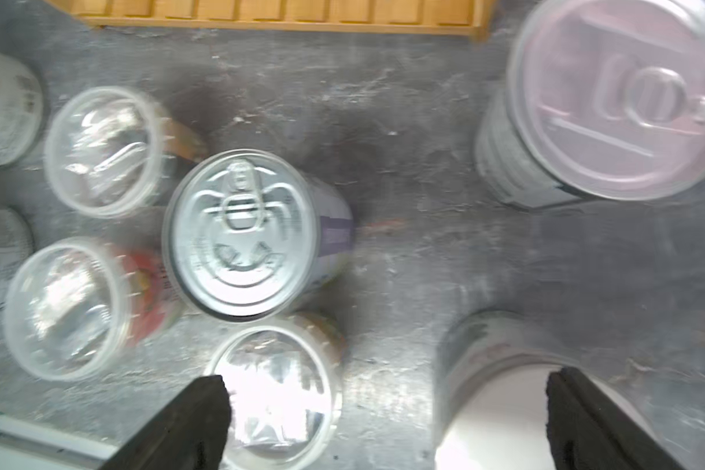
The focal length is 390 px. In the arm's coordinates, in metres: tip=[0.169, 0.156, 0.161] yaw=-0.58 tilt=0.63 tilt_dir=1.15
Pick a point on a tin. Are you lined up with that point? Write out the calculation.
Tin: at (257, 225)
Where the gripper would land if it went straight down: (416, 310)
Offset right in the picture ≈ -0.070 m
Offset up in the picture ≈ 0.045 m
Picture right, in the arm's axes = (cos(yaw), sin(yaw)) = (cos(-0.58), sin(-0.58)) = (0.836, -0.548)
Picture up, in the arm's axes = (-sin(yaw), cos(yaw)) = (0.548, 0.836)
Move = offset right · picture right + offset up · picture up = -0.070 · (0.836, -0.548) + 0.045 · (0.548, 0.836) = (-0.034, 0.076) m
Target = tip + move = (0.169, 0.156) + (-0.034, 0.076) = (0.135, 0.232) m
Length of the move = √((-0.034)² + 0.076²) = 0.083 m
Lined up (within 0.02 m)? 0.083 ≥ 0.02, so no
